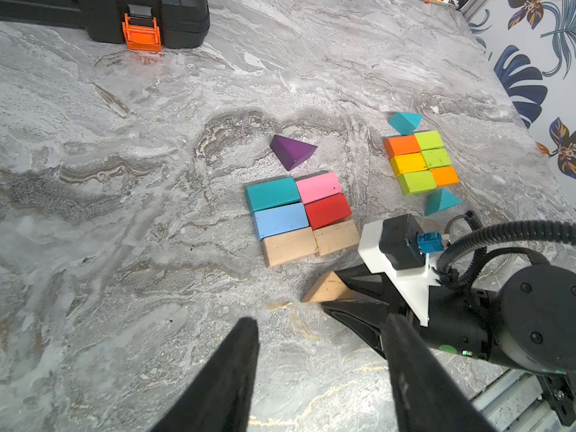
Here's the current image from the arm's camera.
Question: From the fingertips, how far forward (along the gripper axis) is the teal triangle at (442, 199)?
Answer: 29.9 centimeters

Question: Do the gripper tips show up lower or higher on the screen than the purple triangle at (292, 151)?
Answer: Lower

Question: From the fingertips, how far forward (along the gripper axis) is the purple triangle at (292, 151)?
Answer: 28.0 centimeters

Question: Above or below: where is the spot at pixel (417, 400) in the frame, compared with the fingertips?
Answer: Below

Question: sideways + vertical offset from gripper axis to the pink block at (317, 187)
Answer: Left 0.8 centimeters / down 8.6 centimeters

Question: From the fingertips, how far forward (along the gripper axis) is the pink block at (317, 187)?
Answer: 25.0 centimeters

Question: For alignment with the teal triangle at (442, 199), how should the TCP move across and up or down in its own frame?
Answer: Right 18.0 centimeters / down 13.4 centimeters

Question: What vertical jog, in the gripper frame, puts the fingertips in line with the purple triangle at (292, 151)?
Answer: Down 5.2 centimeters

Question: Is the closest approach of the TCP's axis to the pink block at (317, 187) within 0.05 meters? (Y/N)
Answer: N

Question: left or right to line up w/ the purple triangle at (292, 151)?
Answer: Left

